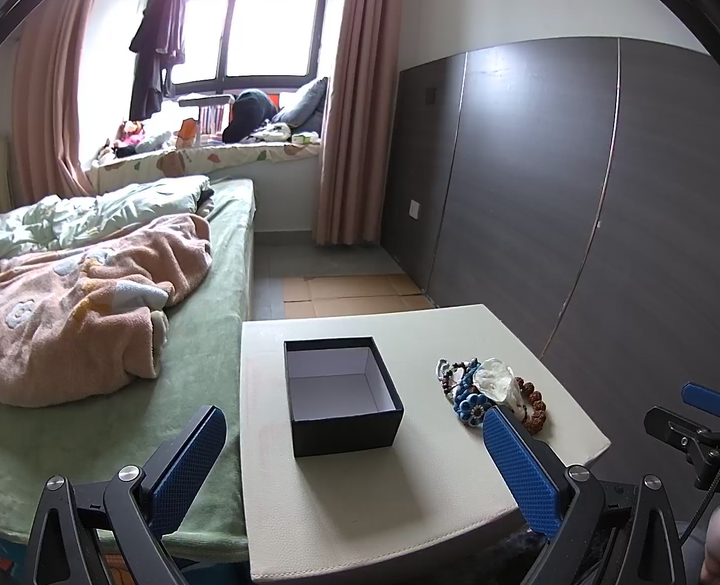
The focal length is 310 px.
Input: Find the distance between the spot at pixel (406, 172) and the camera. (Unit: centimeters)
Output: 162.0 centimeters
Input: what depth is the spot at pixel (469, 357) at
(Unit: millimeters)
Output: 432 millimeters
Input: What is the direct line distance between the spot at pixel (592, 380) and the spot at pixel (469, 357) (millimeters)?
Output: 494 millimeters
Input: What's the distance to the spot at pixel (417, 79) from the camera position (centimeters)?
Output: 137.2 centimeters
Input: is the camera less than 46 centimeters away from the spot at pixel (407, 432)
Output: Yep
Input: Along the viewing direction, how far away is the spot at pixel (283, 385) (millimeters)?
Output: 350 millimeters
